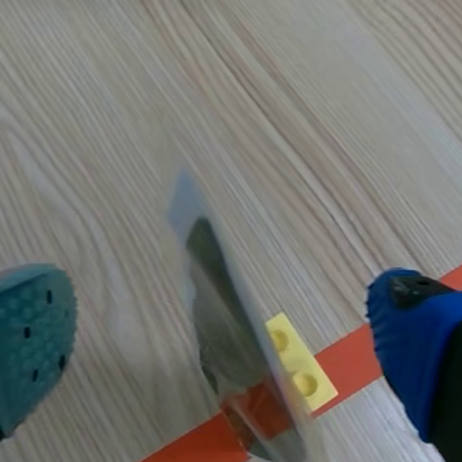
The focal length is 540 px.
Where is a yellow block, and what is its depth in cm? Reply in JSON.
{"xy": [313, 383], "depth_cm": 20.6}
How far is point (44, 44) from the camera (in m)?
0.254
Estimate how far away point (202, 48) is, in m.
0.254
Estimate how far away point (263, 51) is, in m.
0.254
